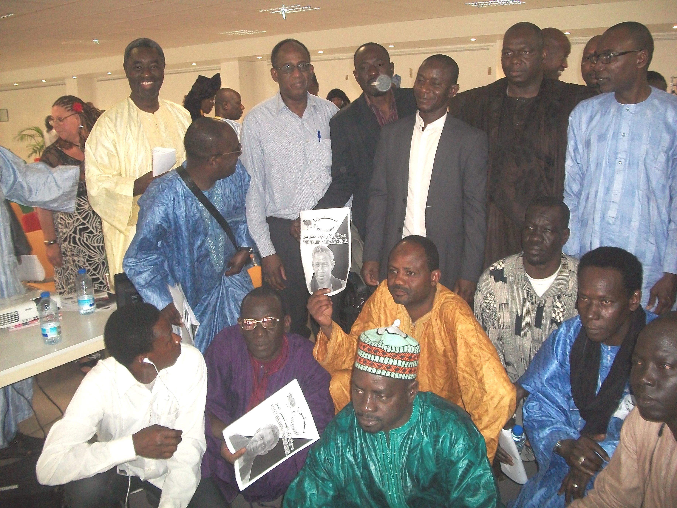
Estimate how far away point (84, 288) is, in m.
2.48
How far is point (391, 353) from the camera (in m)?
1.79
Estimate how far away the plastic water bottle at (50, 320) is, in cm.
218.9
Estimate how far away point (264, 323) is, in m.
2.27
